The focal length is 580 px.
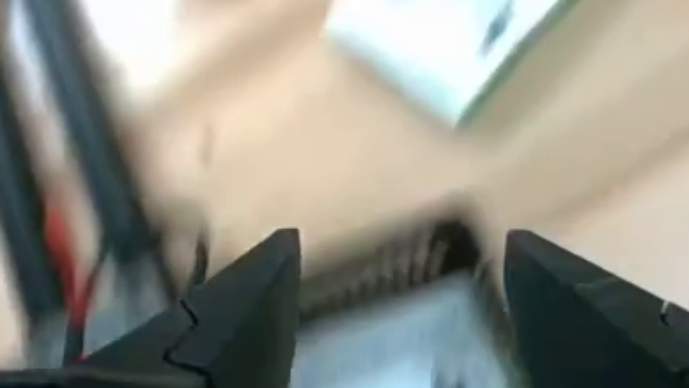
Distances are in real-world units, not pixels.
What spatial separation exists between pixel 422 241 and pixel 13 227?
8.47 inches

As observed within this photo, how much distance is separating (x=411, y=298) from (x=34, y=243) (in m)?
0.196

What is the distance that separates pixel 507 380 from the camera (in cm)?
23.6

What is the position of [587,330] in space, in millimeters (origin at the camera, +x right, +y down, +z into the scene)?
(32, 18, 76)

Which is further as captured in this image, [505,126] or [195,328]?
[505,126]

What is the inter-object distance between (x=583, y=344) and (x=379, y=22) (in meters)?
0.219

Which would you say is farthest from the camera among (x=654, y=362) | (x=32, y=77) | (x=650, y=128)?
(x=32, y=77)

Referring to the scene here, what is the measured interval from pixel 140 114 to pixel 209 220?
0.241 ft

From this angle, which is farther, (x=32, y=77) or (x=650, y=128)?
(x=32, y=77)

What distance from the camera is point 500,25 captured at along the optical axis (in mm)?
249

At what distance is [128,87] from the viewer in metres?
0.314

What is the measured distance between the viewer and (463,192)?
258 mm

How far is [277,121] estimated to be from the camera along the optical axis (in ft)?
0.944

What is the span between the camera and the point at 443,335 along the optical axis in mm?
246

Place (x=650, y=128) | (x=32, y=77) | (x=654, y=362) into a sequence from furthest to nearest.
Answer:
(x=32, y=77) → (x=650, y=128) → (x=654, y=362)

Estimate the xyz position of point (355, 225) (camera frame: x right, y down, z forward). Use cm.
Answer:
(0.5, 1.4, 27.0)

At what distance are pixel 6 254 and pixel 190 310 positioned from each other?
0.283 meters

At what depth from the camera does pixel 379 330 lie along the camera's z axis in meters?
0.254

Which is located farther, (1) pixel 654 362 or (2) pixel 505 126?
(2) pixel 505 126

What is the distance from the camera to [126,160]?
12.04 inches

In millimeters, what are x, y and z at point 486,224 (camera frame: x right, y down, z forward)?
(63, 13, 254)

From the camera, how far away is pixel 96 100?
31.1 centimetres
